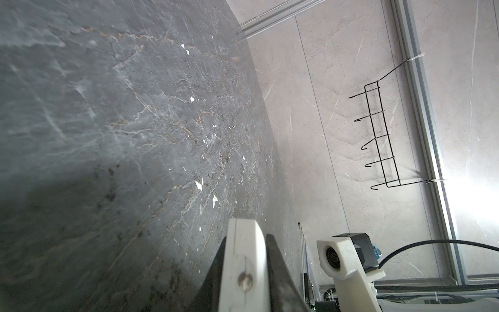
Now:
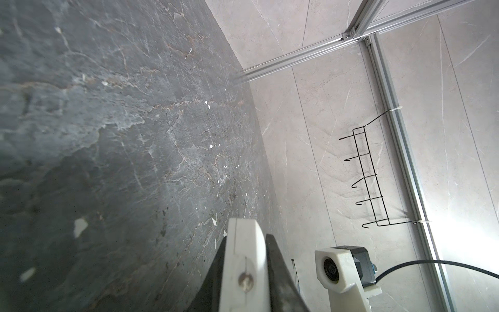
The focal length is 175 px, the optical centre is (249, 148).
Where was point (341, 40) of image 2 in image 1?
out of view
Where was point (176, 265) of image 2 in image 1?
[137, 235]
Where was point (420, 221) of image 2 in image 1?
[434, 180]
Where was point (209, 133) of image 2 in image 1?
[189, 84]
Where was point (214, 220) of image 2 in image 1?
[198, 183]
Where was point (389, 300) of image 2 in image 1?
[395, 256]
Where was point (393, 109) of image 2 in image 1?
[413, 58]
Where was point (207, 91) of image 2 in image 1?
[184, 33]
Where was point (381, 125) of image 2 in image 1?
[398, 78]
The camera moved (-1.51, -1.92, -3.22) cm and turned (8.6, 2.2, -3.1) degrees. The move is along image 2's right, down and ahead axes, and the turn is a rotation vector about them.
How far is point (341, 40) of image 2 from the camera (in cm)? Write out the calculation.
In image 1: out of view, so can't triangulate
Depth ≈ 64.8 cm
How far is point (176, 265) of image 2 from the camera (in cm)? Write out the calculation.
In image 1: (137, 235)
Lens distortion: small, but non-square pixels can throw off triangulation
Depth ≈ 10.9 cm
